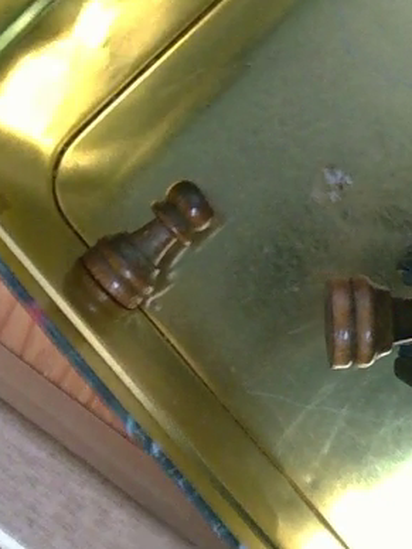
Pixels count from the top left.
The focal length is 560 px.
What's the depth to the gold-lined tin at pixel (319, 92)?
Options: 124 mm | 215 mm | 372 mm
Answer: 124 mm
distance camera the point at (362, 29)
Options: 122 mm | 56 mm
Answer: 122 mm
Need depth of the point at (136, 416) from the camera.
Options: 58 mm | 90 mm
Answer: 90 mm
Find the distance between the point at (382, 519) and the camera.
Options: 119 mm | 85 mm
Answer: 119 mm
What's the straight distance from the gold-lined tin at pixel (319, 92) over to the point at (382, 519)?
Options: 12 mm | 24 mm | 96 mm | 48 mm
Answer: 96 mm
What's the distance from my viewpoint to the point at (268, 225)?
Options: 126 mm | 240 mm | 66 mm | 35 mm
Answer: 126 mm
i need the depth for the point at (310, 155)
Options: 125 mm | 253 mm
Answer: 125 mm
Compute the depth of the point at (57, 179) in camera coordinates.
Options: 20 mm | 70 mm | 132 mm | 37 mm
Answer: 132 mm
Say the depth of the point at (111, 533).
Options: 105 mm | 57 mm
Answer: 105 mm
